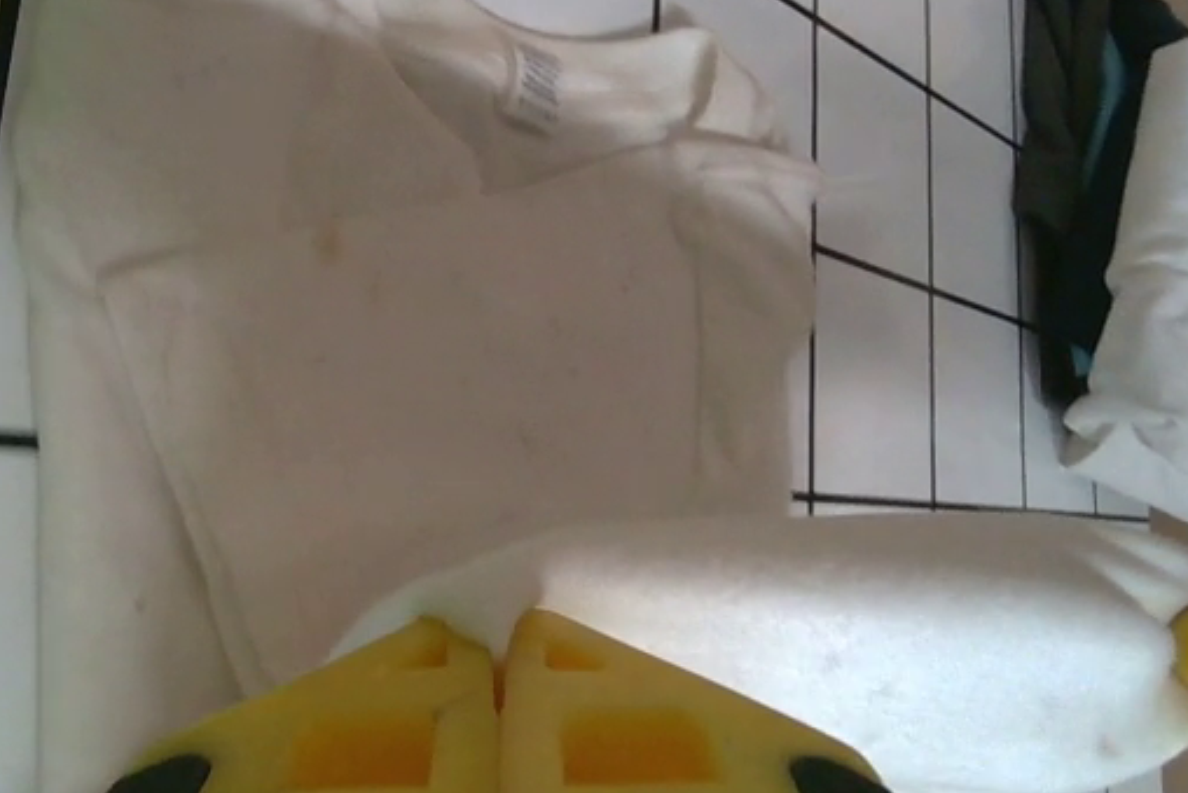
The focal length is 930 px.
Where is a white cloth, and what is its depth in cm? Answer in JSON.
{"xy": [1147, 426], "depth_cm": 44.9}
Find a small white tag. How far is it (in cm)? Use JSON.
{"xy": [529, 99], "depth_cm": 28.3}
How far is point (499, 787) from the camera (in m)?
0.06
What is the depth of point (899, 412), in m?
0.41
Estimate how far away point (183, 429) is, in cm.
20.7
